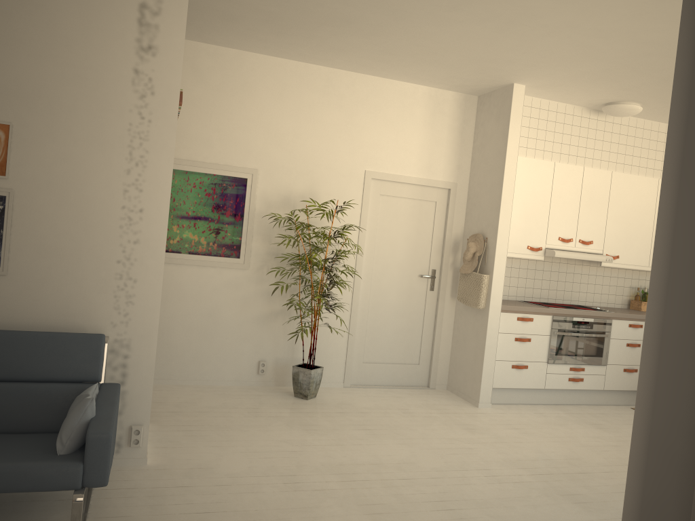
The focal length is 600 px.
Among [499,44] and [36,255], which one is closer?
[36,255]

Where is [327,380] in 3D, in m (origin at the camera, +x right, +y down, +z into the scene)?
(-0.19, 1.16, 5.57)

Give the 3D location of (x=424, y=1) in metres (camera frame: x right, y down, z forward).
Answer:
(0.48, -1.57, 3.72)

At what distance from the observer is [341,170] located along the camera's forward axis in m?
5.49

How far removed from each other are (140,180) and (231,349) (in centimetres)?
232

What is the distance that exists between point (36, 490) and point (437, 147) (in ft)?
14.6

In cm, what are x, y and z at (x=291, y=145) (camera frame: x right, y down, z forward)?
(-50, -98, 533)

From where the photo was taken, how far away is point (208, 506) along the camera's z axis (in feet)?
9.82

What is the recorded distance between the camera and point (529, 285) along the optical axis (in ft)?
20.3

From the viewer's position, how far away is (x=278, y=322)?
5.39m

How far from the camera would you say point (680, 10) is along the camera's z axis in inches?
137

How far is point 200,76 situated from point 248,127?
1.85ft

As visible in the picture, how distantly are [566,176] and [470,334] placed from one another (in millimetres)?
1807

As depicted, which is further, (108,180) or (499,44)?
(499,44)

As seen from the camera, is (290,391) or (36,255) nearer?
(36,255)

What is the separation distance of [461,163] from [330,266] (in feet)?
5.71

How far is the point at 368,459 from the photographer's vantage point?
12.6 feet

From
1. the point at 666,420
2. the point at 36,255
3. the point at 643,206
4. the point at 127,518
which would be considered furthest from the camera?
the point at 643,206

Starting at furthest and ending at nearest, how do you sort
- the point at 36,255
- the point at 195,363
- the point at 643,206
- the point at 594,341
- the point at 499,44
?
the point at 643,206 → the point at 594,341 → the point at 195,363 → the point at 499,44 → the point at 36,255

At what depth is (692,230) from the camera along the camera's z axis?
17.3 inches

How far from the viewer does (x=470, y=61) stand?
15.8 ft

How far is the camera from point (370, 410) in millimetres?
4952

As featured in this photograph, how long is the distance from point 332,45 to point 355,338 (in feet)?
8.57
